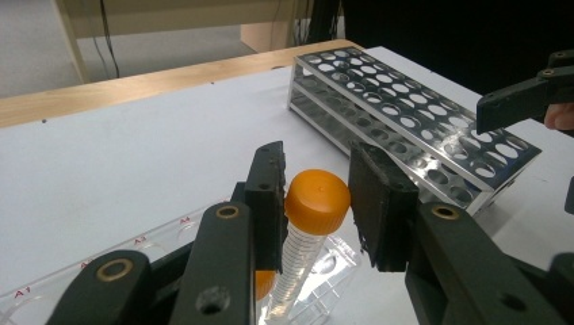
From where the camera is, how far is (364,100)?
28.5 cm

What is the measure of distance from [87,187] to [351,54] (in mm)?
322

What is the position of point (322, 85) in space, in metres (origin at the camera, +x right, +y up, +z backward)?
(0.042, 0.090, -0.343)

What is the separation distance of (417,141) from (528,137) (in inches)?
11.80

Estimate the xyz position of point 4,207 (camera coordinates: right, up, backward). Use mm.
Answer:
(-223, -36, -230)

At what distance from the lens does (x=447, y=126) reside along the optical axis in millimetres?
269

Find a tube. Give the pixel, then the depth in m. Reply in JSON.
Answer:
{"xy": [307, 224], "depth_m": 0.089}

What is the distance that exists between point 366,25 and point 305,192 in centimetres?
148.5

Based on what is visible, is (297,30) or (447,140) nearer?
(447,140)

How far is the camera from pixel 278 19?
1.694 meters

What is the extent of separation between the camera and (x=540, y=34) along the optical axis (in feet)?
2.772

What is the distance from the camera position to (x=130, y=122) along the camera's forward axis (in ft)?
1.084

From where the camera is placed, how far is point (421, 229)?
6.1 centimetres

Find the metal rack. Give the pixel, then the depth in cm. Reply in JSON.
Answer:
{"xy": [413, 115], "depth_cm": 27.4}

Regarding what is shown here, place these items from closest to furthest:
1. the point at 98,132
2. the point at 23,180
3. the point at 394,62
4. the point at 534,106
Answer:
the point at 534,106 → the point at 23,180 → the point at 98,132 → the point at 394,62

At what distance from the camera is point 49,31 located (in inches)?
82.24

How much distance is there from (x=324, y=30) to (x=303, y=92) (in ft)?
4.243

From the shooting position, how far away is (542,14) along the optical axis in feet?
2.718

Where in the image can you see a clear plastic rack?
[163, 237]

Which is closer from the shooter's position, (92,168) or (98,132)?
(92,168)
